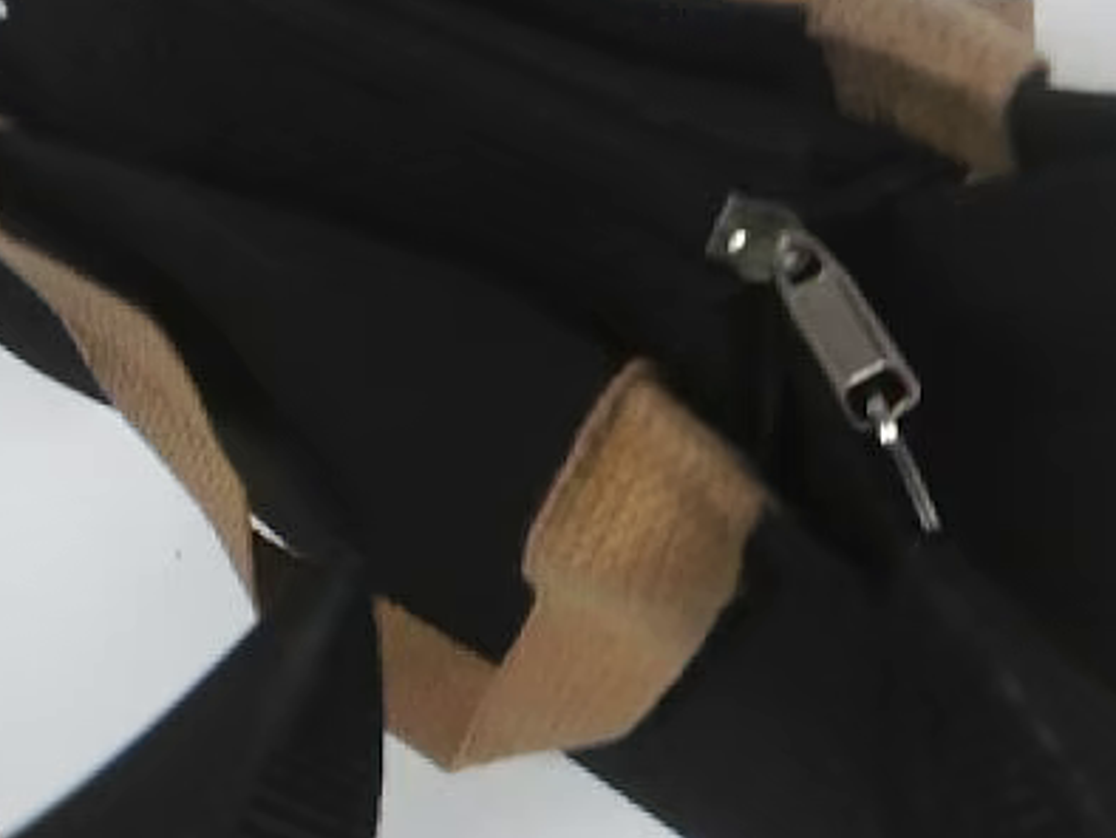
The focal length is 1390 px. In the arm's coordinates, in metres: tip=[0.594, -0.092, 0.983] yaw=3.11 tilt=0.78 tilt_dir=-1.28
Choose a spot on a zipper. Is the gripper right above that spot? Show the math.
Zipper: pixel (760, 242)
Going straight down, the gripper lands at: (898, 758)
Error right in the image ≈ 0.006 m, ignoring height (the point only appears left of the landing spot because of the viewpoint)
Error up in the image ≈ 0.053 m
Image right, in the arm's axes = (cos(yaw), sin(yaw)) = (cos(3.11), sin(3.11)) = (-1.000, 0.032)
Image up, in the arm's axes = (-sin(yaw), cos(yaw)) = (-0.032, -1.000)
Move = error right × image right + error up × image up = 0.006 × (-1.000, 0.032) + 0.053 × (-0.032, -1.000) = (-0.008, -0.053) m
New position = tip + move = (0.594, -0.092) + (-0.008, -0.053) = (0.586, -0.145) m
Distance to move = √((-0.008)² + (-0.053)²) = 0.054 m
Lined up (within 0.02 m)? 0.054 ≥ 0.02, so no
